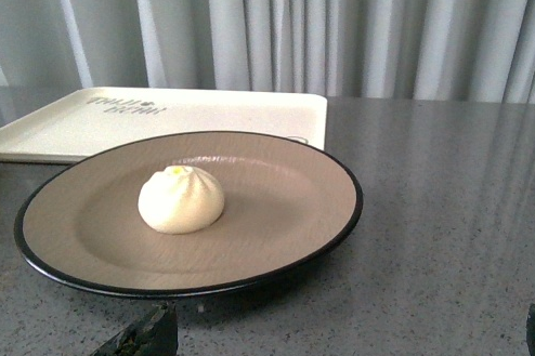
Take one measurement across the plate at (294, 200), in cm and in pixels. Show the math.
Actual size ≈ 21.6 cm
Opposite edges: (15, 234), (361, 195)
Apparent size = √((361 - 15)² + (234 - 195)²) = 348 px
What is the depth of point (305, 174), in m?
0.352
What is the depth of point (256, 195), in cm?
35.2
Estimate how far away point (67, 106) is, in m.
0.639
